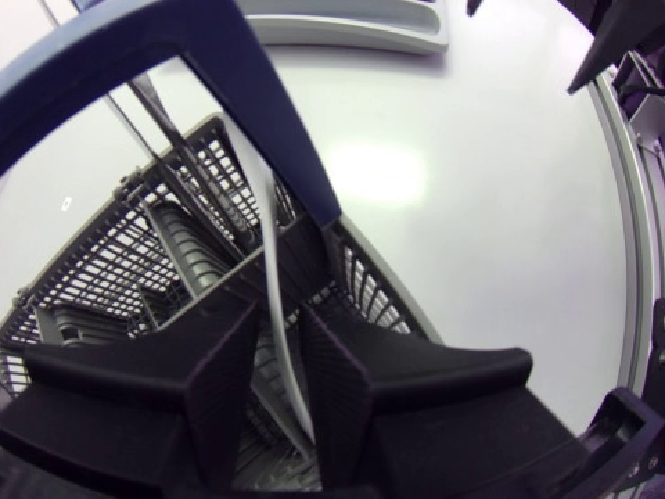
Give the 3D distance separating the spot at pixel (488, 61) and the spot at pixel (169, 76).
Approximately 399 mm.

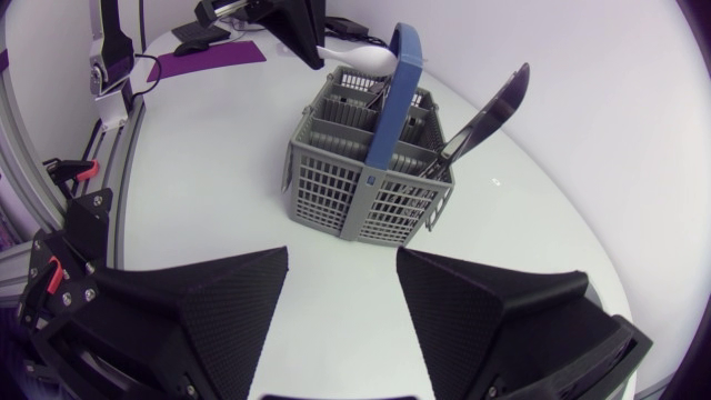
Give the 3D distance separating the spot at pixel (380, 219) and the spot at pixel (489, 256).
Approximately 192 mm.

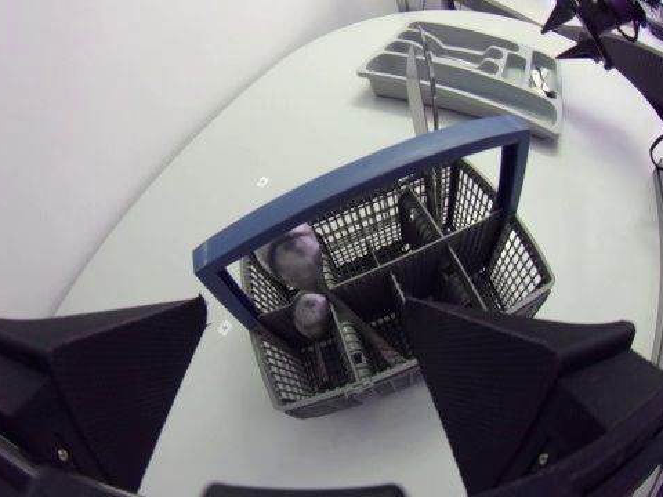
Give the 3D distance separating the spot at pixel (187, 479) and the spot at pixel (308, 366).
Approximately 215 mm.

